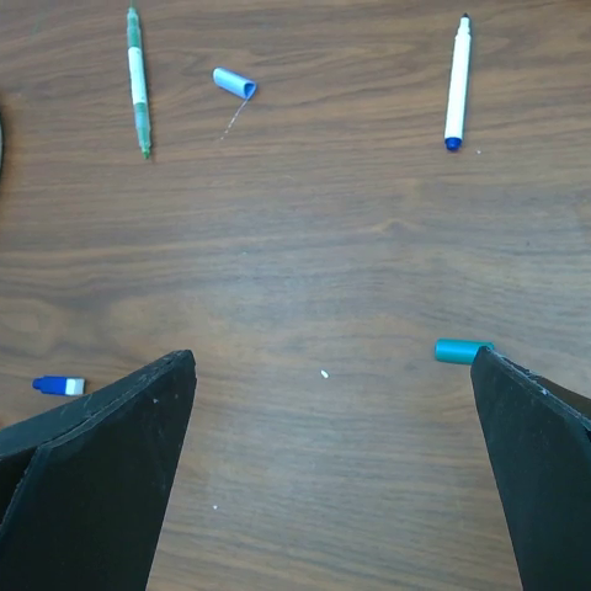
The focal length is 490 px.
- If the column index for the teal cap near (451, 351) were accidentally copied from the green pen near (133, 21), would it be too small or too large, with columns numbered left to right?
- Too small
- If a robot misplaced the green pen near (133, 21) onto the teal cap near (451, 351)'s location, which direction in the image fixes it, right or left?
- Left
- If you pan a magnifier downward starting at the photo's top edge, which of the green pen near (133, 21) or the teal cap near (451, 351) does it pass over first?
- The green pen
